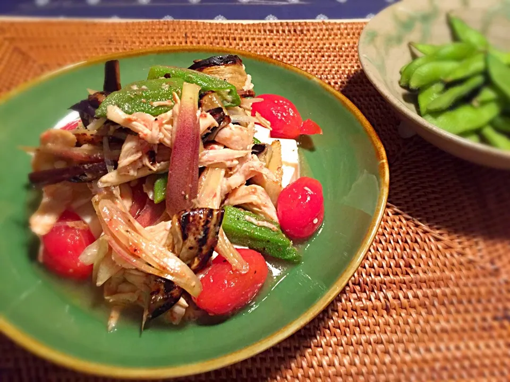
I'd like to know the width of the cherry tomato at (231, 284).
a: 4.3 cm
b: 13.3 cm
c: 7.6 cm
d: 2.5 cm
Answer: d
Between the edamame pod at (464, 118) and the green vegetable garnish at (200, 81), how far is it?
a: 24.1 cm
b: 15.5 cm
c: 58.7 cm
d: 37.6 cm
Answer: b
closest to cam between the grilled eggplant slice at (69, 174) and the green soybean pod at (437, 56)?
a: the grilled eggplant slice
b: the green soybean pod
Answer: a
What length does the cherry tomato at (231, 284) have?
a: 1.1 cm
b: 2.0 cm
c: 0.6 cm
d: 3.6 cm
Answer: d
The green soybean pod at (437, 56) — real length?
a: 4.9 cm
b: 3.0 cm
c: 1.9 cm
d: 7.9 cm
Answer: a
